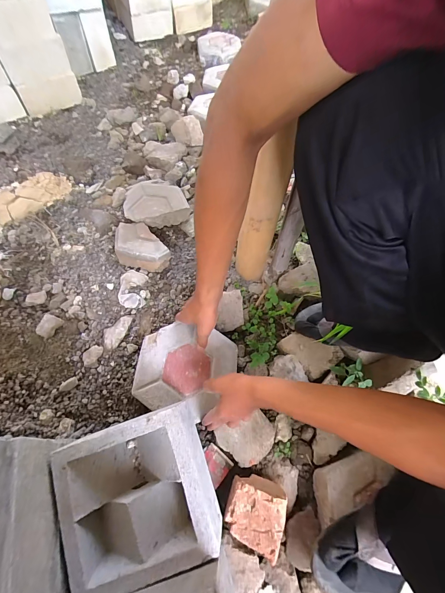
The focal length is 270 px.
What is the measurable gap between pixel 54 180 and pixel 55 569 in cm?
87.9

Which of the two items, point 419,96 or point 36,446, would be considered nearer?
point 419,96

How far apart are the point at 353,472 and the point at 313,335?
25.3 centimetres

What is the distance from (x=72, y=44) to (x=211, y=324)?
48.00 inches

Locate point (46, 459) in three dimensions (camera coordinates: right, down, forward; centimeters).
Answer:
(-26.1, 24.1, 39.9)

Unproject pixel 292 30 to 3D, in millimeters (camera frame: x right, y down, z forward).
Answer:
(48, -182, 184)

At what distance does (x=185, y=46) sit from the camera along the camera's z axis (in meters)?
1.23

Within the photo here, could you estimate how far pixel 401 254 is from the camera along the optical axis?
28.0 cm

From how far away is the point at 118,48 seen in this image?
3.973 ft

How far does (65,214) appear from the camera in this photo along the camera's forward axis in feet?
2.48

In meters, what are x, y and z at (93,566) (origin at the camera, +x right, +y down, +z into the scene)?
(-0.178, 0.375, 0.373)

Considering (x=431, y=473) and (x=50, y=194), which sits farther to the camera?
(x=50, y=194)

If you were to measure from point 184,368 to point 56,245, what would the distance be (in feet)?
1.62

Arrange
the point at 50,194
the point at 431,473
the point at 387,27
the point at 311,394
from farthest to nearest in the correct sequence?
the point at 50,194
the point at 311,394
the point at 431,473
the point at 387,27

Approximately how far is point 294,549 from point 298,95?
2.080ft

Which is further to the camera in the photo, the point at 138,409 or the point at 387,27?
the point at 138,409

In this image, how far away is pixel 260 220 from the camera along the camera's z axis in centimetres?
51.5

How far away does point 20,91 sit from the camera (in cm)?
88.2

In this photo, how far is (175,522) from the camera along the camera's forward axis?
0.41m

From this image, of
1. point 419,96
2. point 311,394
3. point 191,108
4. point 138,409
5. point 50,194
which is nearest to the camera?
point 419,96

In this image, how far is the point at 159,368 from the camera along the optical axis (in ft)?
1.75

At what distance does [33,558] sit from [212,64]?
5.375 ft

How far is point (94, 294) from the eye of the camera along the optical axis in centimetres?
64.6
